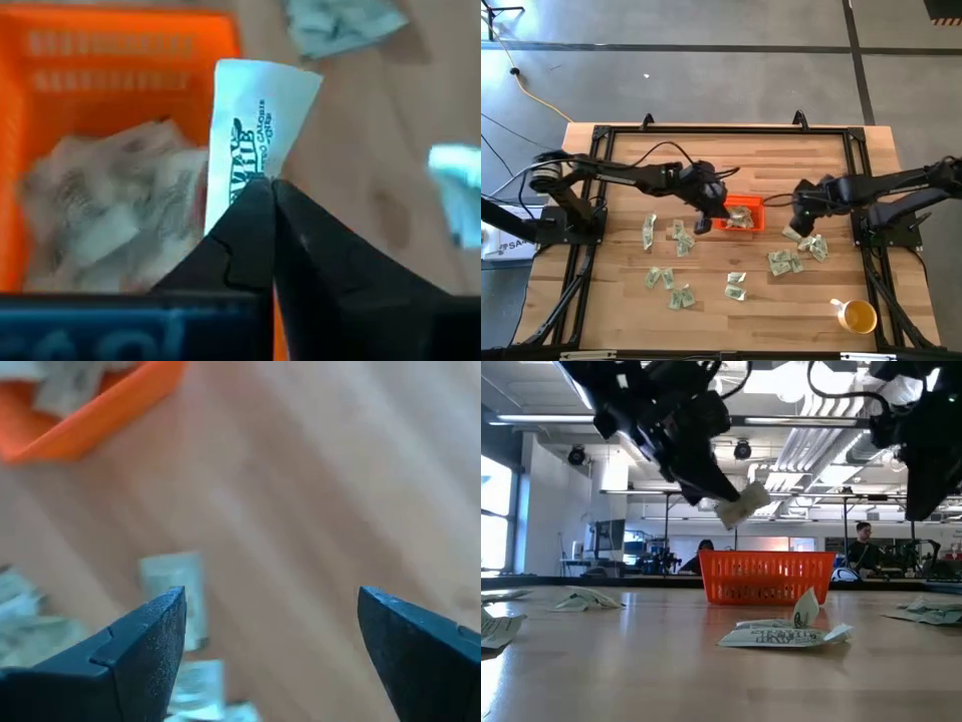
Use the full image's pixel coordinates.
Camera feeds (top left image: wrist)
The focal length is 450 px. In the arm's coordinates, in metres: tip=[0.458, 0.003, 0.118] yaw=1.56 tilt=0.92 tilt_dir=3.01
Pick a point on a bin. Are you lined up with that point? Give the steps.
Bin: at (7, 80)
Spot straight below the gripper: (216, 303)
Gap right in the image: about -0.104 m
Gap up in the image: about 0.088 m
Image right, in the arm's axes = (cos(yaw), sin(yaw)) = (cos(1.56), sin(1.56)) = (0.011, 1.000)
Image up, in the arm's axes = (-sin(yaw), cos(yaw)) = (-1.000, 0.011)
Move = gap right * image right + gap up * image up = -0.104 * (0.011, 1.000) + 0.088 * (-1.000, 0.011) = (-0.089, -0.103) m
Goal = tip + move = (0.458, 0.003) + (-0.089, -0.103) = (0.369, -0.100) m
Distance to move = sqrt((-0.089)^2 + (-0.103)^2) = 0.136 m
Lined up (within 0.02 m)? 0.136 >= 0.02, so no
